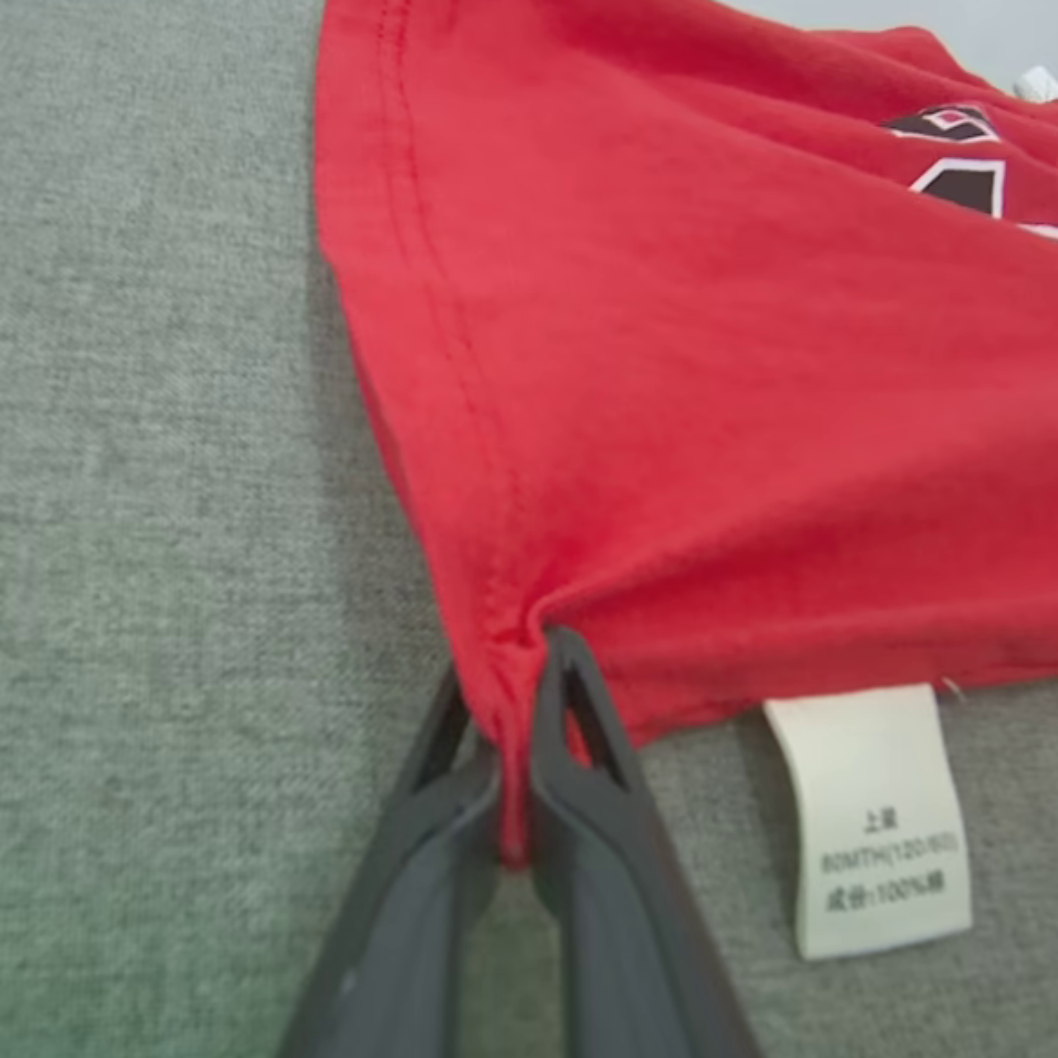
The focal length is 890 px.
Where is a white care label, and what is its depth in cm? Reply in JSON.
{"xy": [887, 854], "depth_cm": 10.9}
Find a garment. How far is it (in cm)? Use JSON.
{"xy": [887, 384], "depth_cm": 16.2}
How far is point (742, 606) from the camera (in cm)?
12.7
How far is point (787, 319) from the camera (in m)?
0.167
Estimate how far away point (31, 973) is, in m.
0.083
